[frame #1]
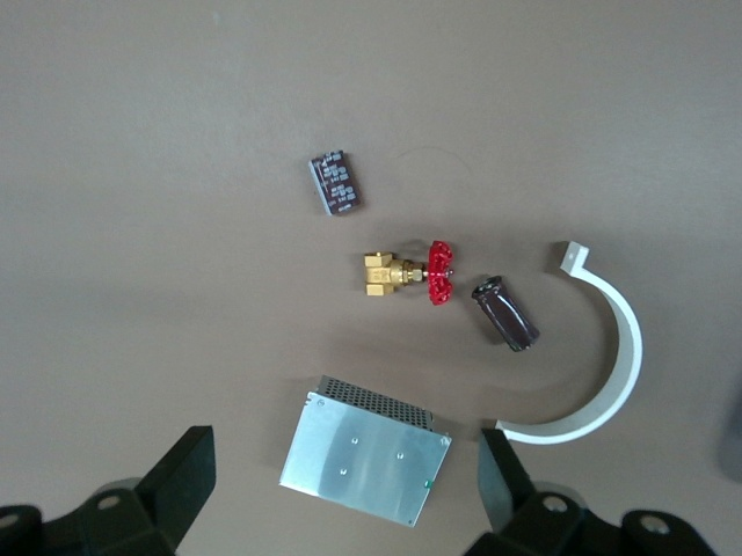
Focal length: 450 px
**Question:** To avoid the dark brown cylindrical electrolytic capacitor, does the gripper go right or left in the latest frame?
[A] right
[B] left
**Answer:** B

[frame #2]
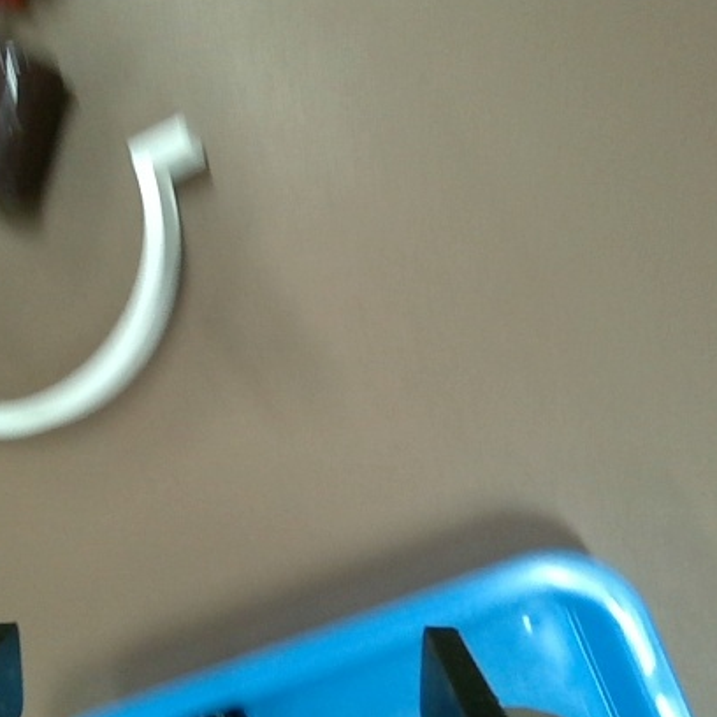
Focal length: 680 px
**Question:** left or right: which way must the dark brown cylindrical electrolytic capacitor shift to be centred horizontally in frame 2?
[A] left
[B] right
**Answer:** B

